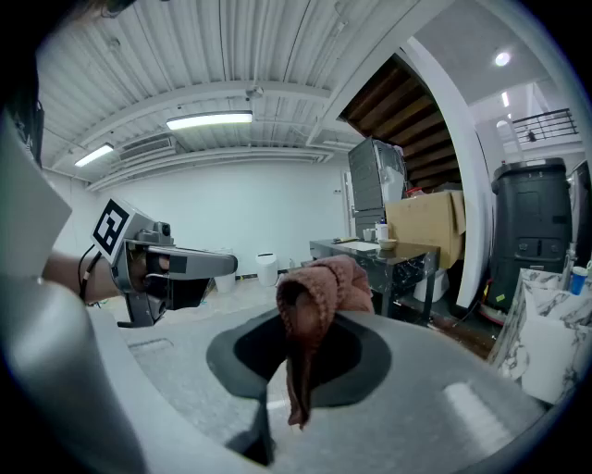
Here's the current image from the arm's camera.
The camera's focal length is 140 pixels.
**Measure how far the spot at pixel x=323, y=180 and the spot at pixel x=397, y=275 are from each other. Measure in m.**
3.07 meters

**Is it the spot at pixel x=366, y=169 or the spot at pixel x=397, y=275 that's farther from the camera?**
the spot at pixel x=366, y=169

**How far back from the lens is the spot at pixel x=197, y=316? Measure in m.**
1.49 meters

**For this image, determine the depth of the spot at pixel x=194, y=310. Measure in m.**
1.61 meters

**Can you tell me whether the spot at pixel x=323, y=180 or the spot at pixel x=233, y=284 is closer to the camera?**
the spot at pixel x=233, y=284

